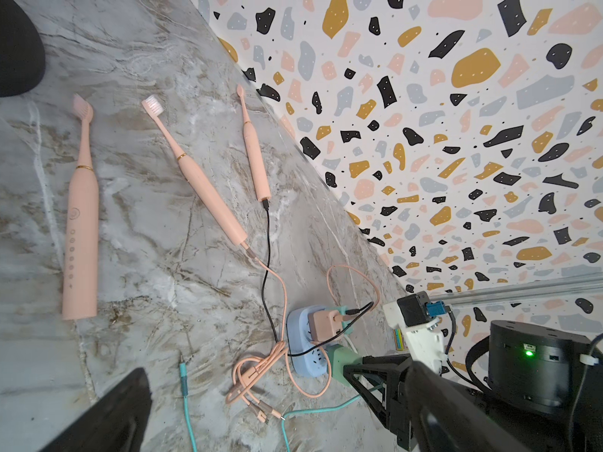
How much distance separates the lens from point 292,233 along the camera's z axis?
1.592ft

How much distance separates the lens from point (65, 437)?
0.183ft

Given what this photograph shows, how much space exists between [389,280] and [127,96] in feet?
2.471

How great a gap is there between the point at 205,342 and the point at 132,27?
1.343 feet

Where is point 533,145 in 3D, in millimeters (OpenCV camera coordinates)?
(443, -145, 550)

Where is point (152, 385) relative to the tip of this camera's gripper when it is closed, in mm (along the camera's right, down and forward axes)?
(-142, 98, 144)

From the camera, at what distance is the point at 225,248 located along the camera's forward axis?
0.355m

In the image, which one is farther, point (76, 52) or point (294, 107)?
point (294, 107)

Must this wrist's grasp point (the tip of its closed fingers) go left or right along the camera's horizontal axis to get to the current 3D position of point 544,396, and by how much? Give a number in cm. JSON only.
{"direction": "right", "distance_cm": 20.5}

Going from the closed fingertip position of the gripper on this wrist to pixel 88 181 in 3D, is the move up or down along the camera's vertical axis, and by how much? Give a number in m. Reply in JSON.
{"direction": "up", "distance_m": 0.094}

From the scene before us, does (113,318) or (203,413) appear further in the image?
(203,413)

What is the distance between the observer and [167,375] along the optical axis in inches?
9.86

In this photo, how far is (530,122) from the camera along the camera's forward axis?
523 mm

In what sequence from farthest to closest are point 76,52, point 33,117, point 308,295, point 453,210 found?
1. point 453,210
2. point 308,295
3. point 76,52
4. point 33,117

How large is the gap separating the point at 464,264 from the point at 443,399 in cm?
84.0

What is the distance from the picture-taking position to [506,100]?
1.657 feet

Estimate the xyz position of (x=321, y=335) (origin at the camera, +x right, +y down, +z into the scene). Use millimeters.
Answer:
(28, 156, 385)

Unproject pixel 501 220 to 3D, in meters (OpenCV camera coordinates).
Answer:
(0.480, -0.011, 0.678)

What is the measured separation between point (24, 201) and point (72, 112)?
10.6 centimetres

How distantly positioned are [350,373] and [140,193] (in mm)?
350

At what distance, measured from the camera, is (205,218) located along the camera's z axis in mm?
343

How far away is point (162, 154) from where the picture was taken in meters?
0.317

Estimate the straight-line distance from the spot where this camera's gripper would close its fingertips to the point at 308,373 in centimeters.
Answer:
32.6

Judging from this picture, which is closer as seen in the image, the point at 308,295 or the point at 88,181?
the point at 88,181

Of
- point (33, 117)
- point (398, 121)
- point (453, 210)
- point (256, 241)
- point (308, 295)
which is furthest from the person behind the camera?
point (453, 210)

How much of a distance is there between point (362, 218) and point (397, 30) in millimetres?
414

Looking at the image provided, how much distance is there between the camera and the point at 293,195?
526mm
